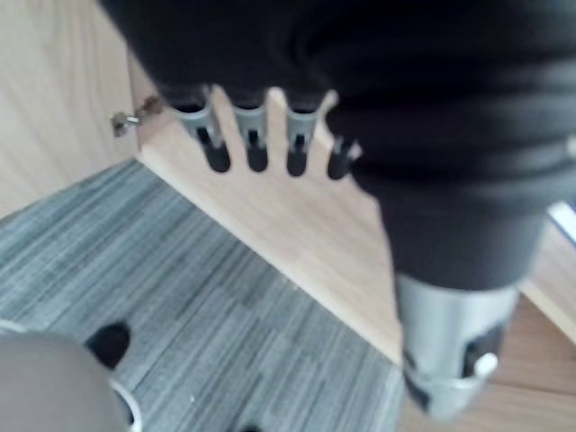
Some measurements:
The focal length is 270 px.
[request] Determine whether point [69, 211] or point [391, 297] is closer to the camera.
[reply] Point [69, 211].
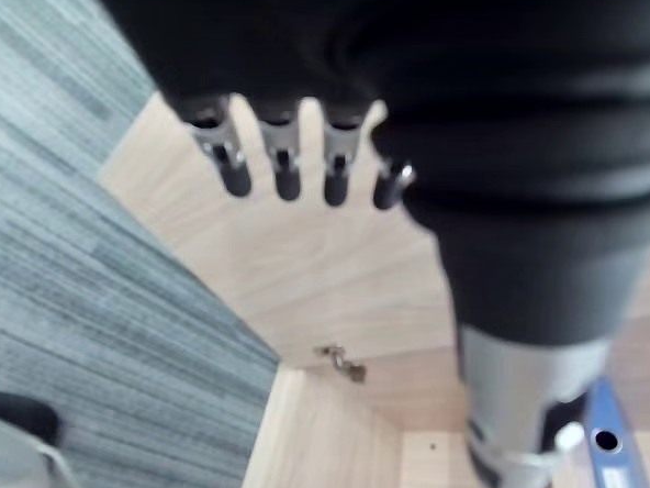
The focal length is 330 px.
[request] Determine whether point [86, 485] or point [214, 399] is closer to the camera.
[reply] Point [86, 485].
